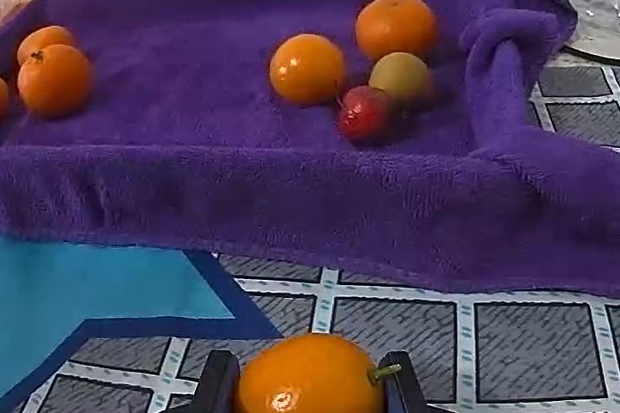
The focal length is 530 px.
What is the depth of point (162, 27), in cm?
32.9
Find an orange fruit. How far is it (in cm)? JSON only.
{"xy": [309, 404], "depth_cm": 10.0}
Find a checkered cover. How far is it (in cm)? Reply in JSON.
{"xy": [599, 379], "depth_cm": 12.8}
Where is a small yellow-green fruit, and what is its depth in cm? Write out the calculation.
Position in the image: (399, 74)
Edge pixels: (378, 60), (428, 97)
Apparent span = sqrt((428 - 378)^2 + (97 - 60)^2) = 62 px
Physical span: about 2.6 cm
Distance = focal length * physical span / apparent span = 530 * 2.6 / 62 = 22.2 cm
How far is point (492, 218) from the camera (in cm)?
14.6
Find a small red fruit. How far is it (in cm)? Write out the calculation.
Position in the image: (365, 112)
Edge pixels: (340, 104), (390, 126)
Apparent span = sqrt((390 - 340)^2 + (126 - 104)^2) = 55 px
Physical span: about 2.1 cm
Distance = focal length * physical span / apparent span = 530 * 2.1 / 55 = 20.2 cm
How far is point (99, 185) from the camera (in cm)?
17.6
